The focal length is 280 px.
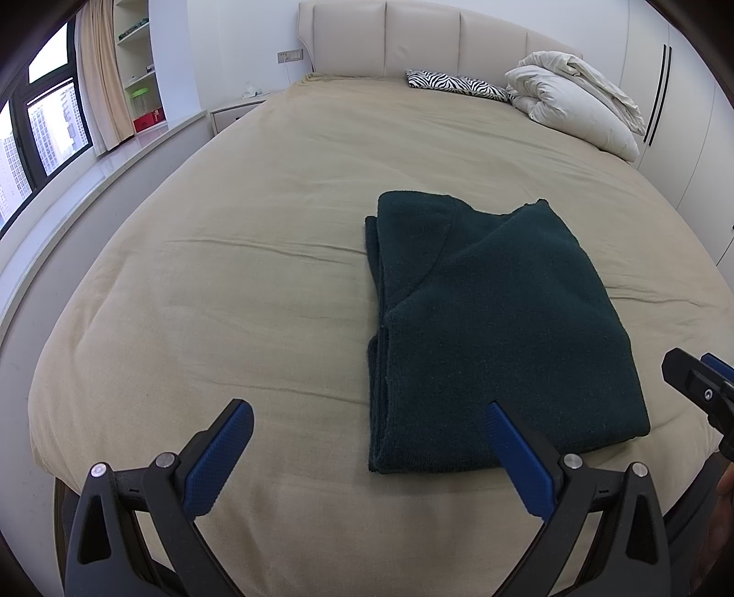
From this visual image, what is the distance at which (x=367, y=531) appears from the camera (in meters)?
0.119

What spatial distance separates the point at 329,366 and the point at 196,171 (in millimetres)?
430

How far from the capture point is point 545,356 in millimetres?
163

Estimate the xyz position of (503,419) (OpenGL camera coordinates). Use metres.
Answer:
(0.052, -0.038, -0.091)

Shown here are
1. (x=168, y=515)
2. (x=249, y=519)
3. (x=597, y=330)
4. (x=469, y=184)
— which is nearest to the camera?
(x=168, y=515)

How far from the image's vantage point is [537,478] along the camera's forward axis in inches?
2.46

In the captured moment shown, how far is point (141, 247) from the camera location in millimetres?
250

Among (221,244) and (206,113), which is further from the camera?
(206,113)

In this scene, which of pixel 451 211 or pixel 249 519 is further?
pixel 451 211

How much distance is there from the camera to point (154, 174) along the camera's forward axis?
34.57 inches

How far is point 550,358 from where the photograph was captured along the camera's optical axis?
162 mm

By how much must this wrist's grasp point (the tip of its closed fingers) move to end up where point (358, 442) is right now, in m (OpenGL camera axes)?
(-0.004, -0.037, -0.020)

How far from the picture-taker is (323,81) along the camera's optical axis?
3.365 ft

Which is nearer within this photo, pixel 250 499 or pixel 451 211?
pixel 250 499

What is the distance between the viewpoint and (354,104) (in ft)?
2.126

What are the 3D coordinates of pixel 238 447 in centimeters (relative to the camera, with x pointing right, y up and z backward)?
(-4.8, -5.0, -9.2)

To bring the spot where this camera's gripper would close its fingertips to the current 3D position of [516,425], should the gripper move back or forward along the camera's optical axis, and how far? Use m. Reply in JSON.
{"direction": "back", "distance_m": 0.046}

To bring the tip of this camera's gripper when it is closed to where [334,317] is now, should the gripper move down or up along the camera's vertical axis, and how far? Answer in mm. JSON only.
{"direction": "up", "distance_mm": 34}

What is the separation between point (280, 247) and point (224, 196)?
152 mm

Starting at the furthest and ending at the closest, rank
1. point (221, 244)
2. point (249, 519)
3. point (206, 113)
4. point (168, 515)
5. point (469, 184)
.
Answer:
1. point (206, 113)
2. point (469, 184)
3. point (221, 244)
4. point (249, 519)
5. point (168, 515)

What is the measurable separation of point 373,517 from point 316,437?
57 millimetres

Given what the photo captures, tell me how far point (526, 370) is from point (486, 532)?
104 millimetres

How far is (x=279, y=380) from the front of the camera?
17.0cm

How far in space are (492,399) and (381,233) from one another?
15.8 centimetres

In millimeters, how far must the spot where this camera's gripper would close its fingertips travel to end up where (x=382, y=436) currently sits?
31

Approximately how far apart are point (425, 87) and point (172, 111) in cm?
157.4

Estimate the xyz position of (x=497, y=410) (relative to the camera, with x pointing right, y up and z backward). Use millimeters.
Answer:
(52, -37, -98)
